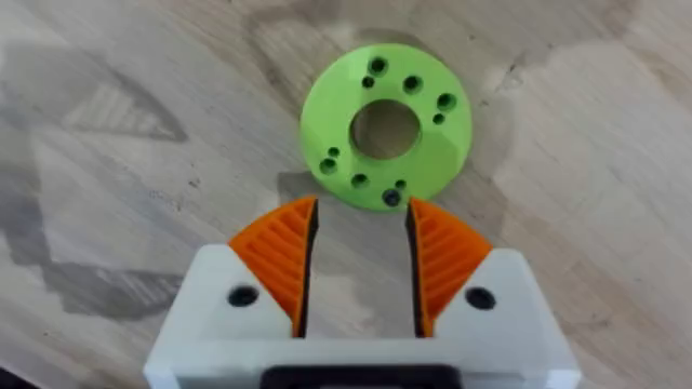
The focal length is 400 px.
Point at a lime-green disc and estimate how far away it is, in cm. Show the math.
Location: (383, 71)
Opposite edges: (301, 126), (470, 126)
Size in pixels = 470 - 301 = 169 px
Real size ≈ 8.9 cm
Distance = focal length · real size / size in pixels = 400 · 8.9 / 169 = 21.1 cm
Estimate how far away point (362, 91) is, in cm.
19.9
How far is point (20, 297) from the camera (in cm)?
28.6
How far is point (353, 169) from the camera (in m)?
0.218
